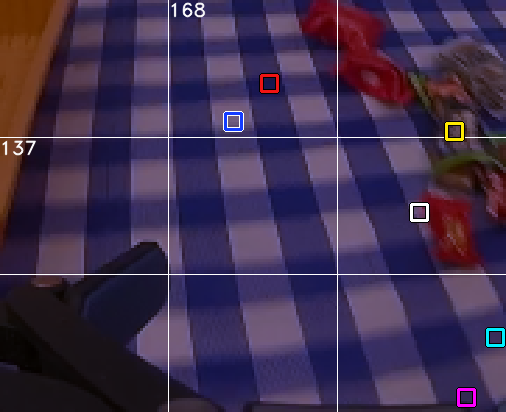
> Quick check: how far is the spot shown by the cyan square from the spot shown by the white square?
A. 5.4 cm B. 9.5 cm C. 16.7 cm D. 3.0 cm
B.
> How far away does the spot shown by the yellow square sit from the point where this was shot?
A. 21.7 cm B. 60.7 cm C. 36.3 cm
C.
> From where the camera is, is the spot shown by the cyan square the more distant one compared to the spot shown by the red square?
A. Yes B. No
B.
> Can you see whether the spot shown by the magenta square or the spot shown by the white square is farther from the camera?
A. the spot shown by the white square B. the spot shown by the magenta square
A.
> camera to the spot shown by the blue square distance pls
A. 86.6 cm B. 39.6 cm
B.
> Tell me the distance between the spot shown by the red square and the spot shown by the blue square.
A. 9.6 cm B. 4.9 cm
B.
